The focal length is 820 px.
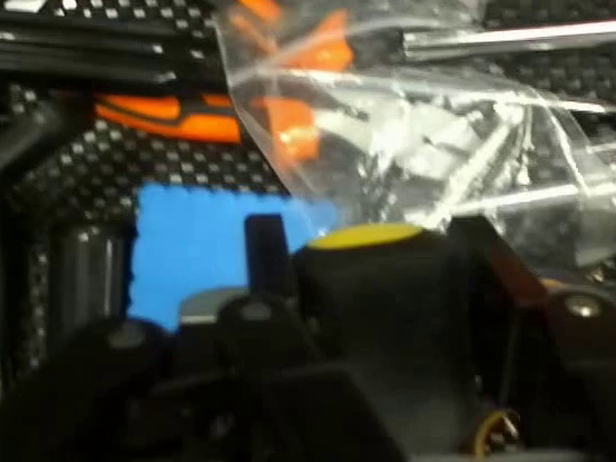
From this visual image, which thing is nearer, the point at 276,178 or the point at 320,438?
the point at 320,438

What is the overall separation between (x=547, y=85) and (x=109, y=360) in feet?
0.642

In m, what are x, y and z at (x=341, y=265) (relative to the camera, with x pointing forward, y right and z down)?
(0.140, 0.006, 0.006)

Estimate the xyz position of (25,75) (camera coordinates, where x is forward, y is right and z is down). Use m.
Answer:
(0.255, -0.090, -0.049)

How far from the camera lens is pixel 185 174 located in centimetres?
27.3

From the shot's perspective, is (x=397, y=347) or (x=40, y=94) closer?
(x=397, y=347)

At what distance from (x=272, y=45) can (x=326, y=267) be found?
132 millimetres

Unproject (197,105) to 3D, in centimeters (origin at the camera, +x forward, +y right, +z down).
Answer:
(26.2, -3.6, -4.1)

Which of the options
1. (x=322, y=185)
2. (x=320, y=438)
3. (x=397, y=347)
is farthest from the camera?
(x=322, y=185)

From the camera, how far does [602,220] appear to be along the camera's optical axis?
240 mm

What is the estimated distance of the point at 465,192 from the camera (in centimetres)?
24.5

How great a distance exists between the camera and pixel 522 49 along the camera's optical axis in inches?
10.07

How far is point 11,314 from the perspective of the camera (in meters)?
0.267

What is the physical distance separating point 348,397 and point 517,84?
0.178 metres

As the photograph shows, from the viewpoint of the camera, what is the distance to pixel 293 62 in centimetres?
25.3

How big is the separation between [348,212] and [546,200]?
2.25 inches

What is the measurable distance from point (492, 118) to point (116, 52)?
11.7 centimetres

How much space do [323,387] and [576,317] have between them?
43mm

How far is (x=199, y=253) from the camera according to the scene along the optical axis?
9.68 inches

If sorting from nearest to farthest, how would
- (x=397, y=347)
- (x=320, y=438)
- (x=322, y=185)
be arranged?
(x=320, y=438), (x=397, y=347), (x=322, y=185)

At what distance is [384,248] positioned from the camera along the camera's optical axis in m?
0.146

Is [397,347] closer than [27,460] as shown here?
No

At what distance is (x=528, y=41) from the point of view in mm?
254
